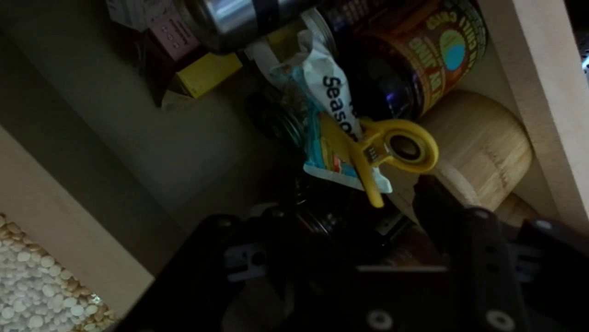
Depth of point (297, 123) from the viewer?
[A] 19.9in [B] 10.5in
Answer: B
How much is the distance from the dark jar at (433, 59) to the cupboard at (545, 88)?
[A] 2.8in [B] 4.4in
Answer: A
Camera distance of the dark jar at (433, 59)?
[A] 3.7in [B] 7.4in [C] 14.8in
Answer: B
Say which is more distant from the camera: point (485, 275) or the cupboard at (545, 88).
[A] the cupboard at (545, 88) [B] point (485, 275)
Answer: A
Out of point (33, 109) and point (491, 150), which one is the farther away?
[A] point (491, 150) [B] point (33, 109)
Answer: A
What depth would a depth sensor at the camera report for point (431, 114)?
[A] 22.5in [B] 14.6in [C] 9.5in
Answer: C
